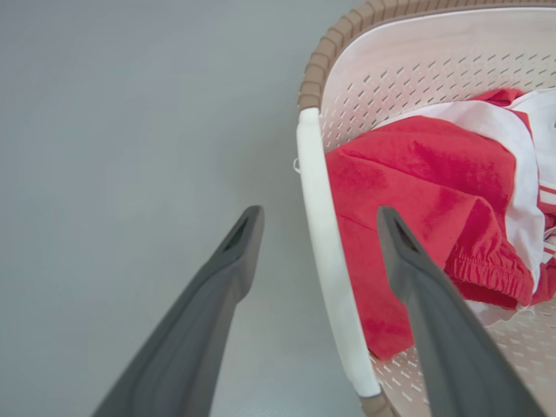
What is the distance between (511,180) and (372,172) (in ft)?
0.311

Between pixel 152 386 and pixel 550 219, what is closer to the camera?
pixel 152 386

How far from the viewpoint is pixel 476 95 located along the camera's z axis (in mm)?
212

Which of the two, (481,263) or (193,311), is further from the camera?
(481,263)

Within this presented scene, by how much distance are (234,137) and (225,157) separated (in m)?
0.021

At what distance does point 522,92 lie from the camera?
20.8 cm

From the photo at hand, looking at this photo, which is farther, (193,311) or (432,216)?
(432,216)

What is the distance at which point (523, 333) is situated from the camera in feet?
0.618

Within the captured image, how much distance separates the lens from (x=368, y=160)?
178mm

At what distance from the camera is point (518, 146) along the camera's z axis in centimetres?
16.9

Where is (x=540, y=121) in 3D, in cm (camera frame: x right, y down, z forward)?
(22.0, -7.3, 20.6)

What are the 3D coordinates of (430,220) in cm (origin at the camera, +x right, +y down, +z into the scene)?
(9.2, 0.8, 16.1)

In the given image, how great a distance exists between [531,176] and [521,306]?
0.093m

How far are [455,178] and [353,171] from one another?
7.2cm

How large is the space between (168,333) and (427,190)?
164 millimetres

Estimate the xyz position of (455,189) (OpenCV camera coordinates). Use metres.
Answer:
(0.121, -0.013, 0.179)

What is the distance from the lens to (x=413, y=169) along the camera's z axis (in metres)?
0.180

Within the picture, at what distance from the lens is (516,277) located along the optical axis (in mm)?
161

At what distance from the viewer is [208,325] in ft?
0.229

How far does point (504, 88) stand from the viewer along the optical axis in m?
0.206

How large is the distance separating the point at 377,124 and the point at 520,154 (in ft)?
0.332
